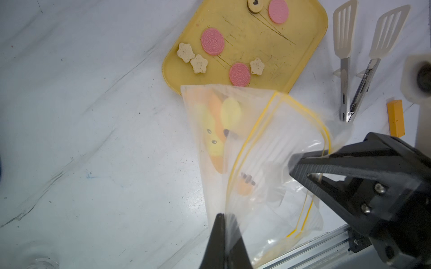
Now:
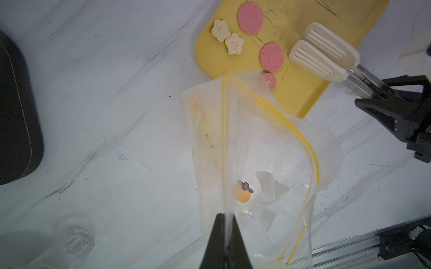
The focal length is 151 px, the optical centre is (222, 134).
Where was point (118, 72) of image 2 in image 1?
[86, 91]
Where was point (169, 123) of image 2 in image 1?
[139, 138]
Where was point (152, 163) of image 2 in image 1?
[123, 179]
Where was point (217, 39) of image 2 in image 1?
[182, 60]
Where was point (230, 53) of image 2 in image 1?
[196, 72]
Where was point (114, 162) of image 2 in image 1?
[82, 181]
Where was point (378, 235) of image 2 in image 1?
[346, 230]
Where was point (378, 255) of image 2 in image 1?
[349, 250]
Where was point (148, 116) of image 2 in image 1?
[118, 133]
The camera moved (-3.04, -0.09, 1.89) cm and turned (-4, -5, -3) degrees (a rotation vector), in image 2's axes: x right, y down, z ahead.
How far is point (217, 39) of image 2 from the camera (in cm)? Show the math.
Same point in image 1: (182, 60)
Lens distortion: small, but non-square pixels can throw off triangulation
Depth ≈ 23.6 cm
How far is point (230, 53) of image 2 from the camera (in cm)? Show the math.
Same point in image 1: (196, 72)
Lens distortion: small, but non-square pixels can throw off triangulation
Depth ≈ 24.2 cm
